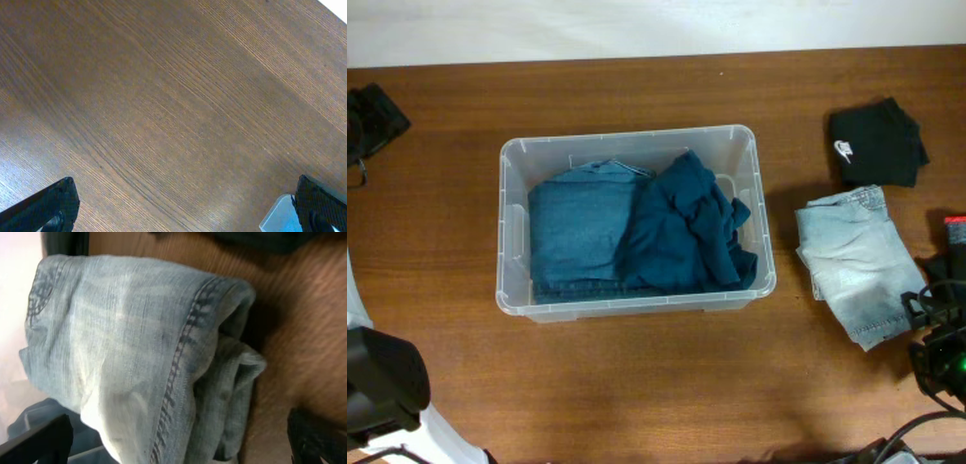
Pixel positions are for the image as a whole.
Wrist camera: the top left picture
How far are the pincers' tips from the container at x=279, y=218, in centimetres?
30.1
